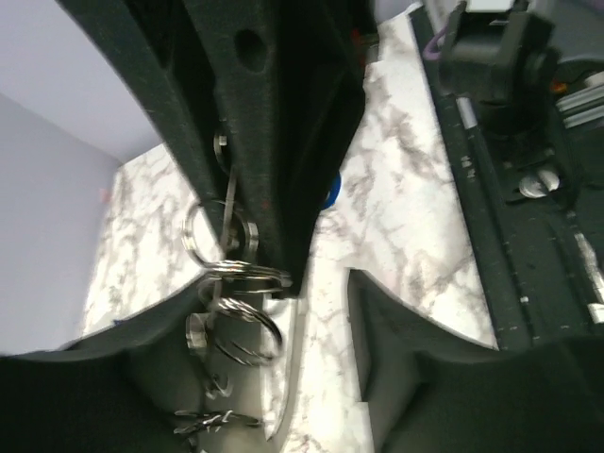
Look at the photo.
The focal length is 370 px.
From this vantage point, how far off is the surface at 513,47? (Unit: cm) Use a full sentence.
The surface at 513,47 appears at a camera distance of 28.3 cm.
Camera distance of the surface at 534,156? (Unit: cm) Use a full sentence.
The surface at 534,156 has a depth from the camera of 37.5 cm.
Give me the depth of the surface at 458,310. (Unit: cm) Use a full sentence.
From the viewpoint of this photo, the surface at 458,310 is 36.5 cm away.
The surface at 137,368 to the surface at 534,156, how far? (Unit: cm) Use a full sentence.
Measured point to point, the surface at 137,368 and the surface at 534,156 are 41.6 cm apart.
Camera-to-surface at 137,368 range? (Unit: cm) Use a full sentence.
Measured from the camera, the surface at 137,368 is 7.6 cm away.
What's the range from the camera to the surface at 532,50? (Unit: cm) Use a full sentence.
The camera sees the surface at 532,50 at a depth of 29.1 cm.
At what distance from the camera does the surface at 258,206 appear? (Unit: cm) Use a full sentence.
The range from the camera to the surface at 258,206 is 11.0 cm.
